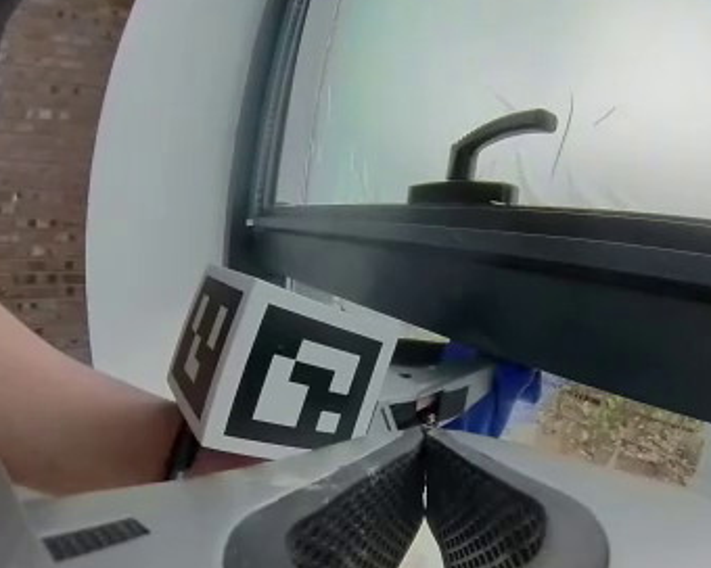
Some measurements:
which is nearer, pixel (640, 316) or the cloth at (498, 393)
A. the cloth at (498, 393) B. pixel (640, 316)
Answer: B
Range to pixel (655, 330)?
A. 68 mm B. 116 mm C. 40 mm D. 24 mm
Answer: B
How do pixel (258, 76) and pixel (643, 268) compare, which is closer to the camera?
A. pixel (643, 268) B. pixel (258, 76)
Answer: A
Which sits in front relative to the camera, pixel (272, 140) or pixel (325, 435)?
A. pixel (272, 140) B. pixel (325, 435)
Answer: B
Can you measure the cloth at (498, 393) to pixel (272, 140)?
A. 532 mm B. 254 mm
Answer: A
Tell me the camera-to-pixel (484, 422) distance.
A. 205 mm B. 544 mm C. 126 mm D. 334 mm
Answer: A
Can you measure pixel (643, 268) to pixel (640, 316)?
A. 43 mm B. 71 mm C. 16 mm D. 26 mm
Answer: D
